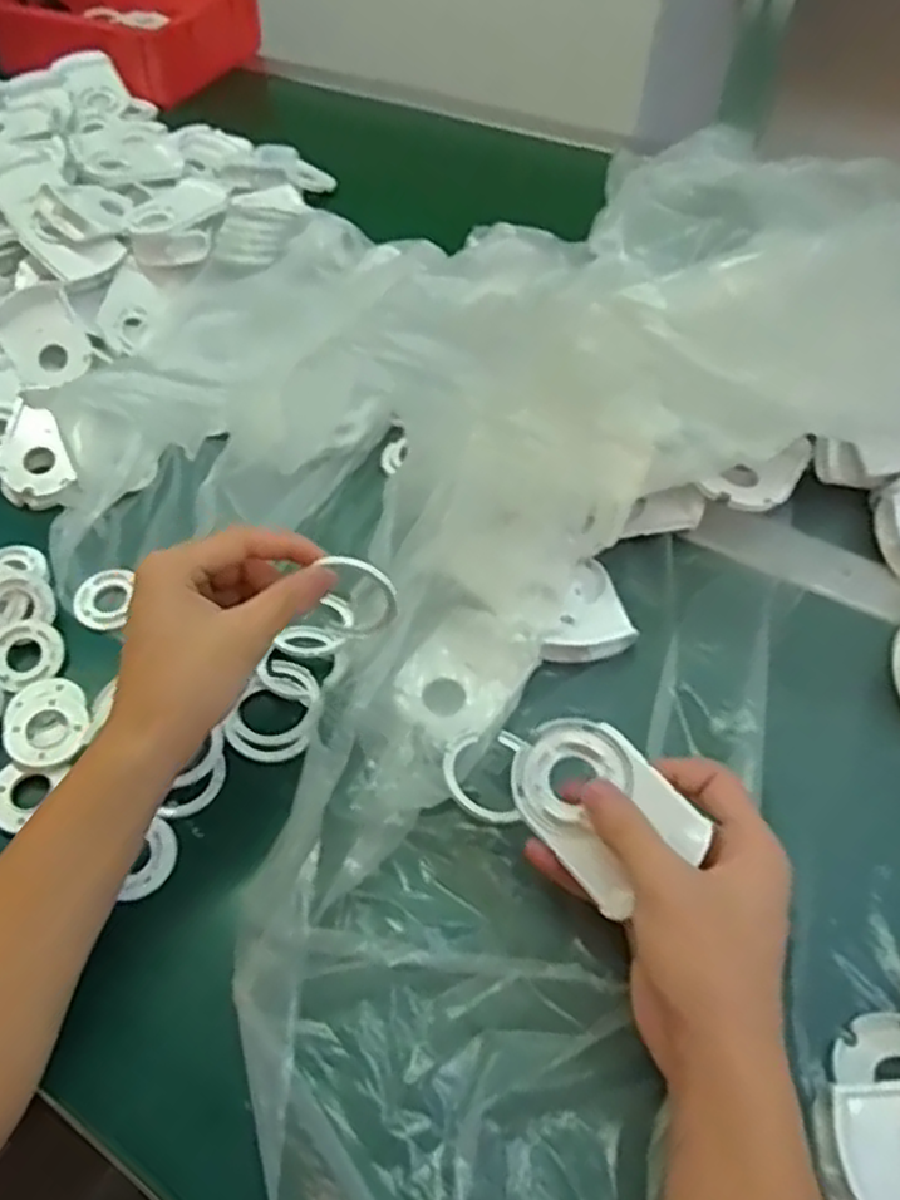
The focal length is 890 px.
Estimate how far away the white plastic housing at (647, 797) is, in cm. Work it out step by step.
Edge pixels: (570, 718), (696, 867)
Real span: about 8.5 cm
Apparent span = sqrt((696 - 570)^2 + (867 - 718)^2) = 195 px
Depth = focal length * real span / apparent span = 890 * 8.5 / 195 = 38.8 cm
